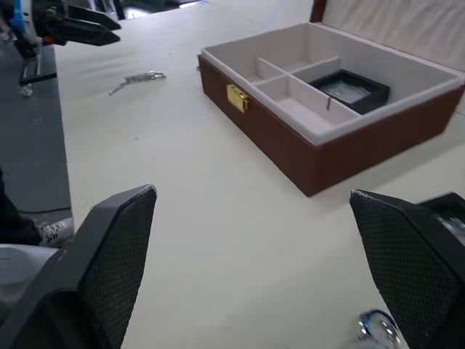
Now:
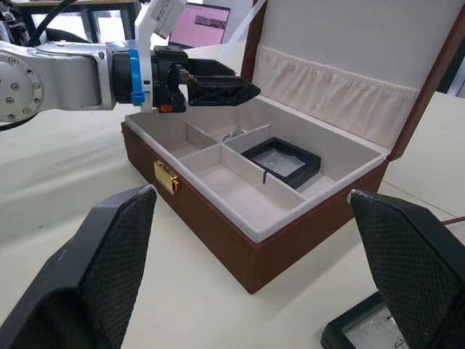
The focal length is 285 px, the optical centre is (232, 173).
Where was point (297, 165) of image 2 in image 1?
[364, 95]
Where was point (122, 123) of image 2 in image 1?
[199, 56]
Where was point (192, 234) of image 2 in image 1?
[258, 150]
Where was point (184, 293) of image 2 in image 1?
[250, 192]
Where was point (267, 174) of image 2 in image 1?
[332, 99]
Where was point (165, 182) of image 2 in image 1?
[236, 102]
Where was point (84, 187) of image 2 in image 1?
[167, 112]
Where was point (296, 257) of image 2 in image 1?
[354, 171]
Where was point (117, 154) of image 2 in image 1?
[193, 87]
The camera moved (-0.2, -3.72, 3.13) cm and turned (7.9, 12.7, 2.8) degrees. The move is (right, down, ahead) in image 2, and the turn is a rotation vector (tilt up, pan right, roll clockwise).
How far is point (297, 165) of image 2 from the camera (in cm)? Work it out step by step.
In image 1: (364, 95)
Lens distortion: small
Without the rotation = (364, 95) rotated by (-7.9, -12.7, -2.8) degrees = (288, 136)
Shift in y = 136 − 165 = -29 px
Pixels from centre = 136 − 173 = -37 px
Depth = (focal length × move down − pixels from centre × move ahead) / shift = (285 × (-3.72) − (-37) × 3.13) / (-29) = (-1060.2 − (-115.81)) / (-29) = -944.39 / (-29) = 32.6 cm
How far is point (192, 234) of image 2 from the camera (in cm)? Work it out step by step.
In image 1: (258, 150)
Lens distortion: small
Without the rotation = (258, 150) rotated by (-7.9, -12.7, -2.8) degrees = (194, 190)
Shift in y = 190 − 234 = -44 px
Pixels from centre = 190 − 173 = 17 px
Depth = (focal length × move down − pixels from centre × move ahead) / shift = (285 × (-3.72) − 17 × 3.13) / (-44) = (-1060.2 − 53.21) / (-44) = -1113.41 / (-44) = 25.3 cm
